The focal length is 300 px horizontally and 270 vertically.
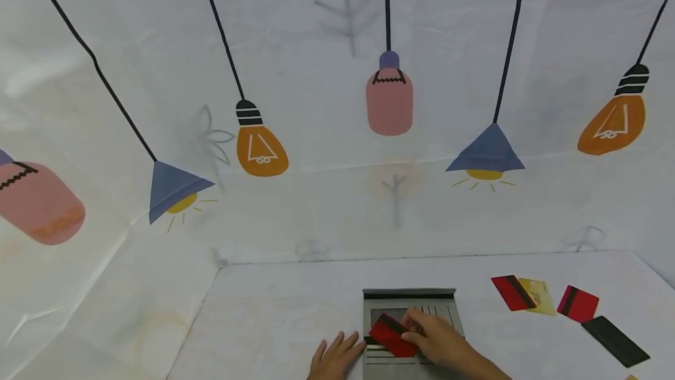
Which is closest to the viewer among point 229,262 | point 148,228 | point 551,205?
point 148,228

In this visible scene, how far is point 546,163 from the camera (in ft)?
1.789

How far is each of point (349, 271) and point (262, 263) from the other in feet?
0.749

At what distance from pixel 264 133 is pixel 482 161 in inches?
16.02

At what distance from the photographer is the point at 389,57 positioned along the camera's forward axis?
44.5 centimetres

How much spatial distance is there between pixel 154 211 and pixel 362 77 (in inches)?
18.22

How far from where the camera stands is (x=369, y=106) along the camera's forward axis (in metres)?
0.496

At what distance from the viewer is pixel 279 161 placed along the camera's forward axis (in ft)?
1.886

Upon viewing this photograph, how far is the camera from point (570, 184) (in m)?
0.573

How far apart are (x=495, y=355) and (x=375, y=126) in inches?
19.66

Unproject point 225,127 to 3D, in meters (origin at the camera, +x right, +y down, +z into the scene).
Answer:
(-0.205, -0.127, 0.549)

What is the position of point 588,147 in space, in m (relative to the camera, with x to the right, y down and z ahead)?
(0.443, -0.083, 0.518)

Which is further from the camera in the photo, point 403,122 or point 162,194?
point 162,194

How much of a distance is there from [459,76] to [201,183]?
20.89 inches

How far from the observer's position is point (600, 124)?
493 millimetres

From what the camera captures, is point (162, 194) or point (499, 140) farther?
point (162, 194)

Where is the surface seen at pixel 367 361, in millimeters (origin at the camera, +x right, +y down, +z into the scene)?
(54, 346, 561)

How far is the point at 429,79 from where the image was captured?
46.0 cm

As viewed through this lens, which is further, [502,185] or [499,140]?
[502,185]

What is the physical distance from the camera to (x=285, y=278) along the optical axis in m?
0.745

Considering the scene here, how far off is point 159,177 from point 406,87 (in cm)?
47.1

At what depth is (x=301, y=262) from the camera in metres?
0.787

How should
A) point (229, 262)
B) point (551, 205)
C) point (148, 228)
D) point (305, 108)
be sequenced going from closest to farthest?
point (305, 108) → point (148, 228) → point (551, 205) → point (229, 262)
